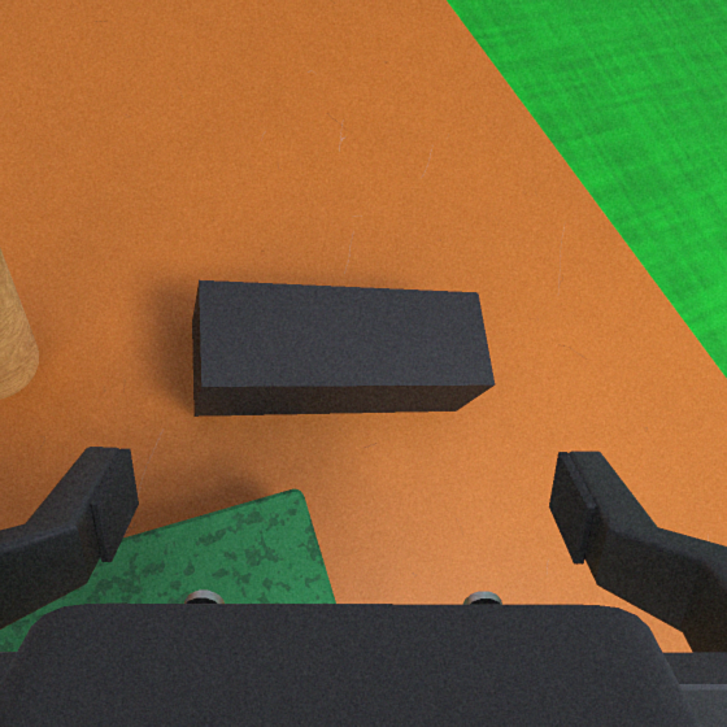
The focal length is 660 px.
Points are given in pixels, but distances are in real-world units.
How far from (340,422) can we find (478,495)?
5.4 centimetres

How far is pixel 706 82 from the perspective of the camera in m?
0.356

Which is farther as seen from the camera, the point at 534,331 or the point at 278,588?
the point at 534,331

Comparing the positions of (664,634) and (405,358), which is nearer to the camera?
(405,358)

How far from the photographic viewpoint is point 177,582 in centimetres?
16.3

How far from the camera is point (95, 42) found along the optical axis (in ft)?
0.805

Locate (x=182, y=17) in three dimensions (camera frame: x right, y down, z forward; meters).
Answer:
(-0.072, -0.138, 0.262)

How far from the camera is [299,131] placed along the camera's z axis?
25.9 centimetres

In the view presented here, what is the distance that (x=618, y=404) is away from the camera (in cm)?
25.9

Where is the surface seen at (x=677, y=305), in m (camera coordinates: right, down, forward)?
(0.139, -0.026, 0.290)

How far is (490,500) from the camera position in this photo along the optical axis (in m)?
0.228

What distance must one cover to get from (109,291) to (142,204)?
0.035 metres

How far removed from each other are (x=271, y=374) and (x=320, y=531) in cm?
5.4

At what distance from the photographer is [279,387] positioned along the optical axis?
18.9 centimetres

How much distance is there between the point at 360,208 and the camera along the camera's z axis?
25.5 centimetres

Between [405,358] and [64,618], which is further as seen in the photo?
[405,358]

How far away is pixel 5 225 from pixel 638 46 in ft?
1.052

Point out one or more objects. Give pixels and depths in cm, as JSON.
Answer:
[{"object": "block", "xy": [335, 349], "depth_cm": 19.7}]
